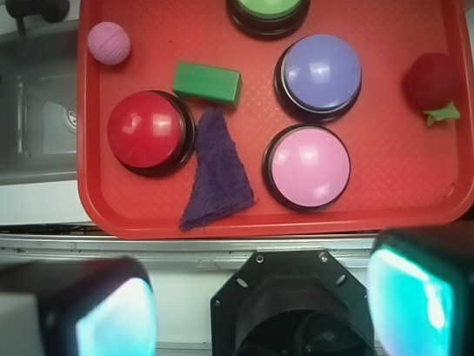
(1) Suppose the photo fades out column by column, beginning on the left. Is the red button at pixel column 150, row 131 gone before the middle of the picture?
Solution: yes
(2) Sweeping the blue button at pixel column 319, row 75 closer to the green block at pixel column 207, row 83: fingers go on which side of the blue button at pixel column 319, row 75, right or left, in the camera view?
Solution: right
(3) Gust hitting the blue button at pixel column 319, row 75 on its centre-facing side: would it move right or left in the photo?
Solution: right
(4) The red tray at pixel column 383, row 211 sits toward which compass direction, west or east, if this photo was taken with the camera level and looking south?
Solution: west
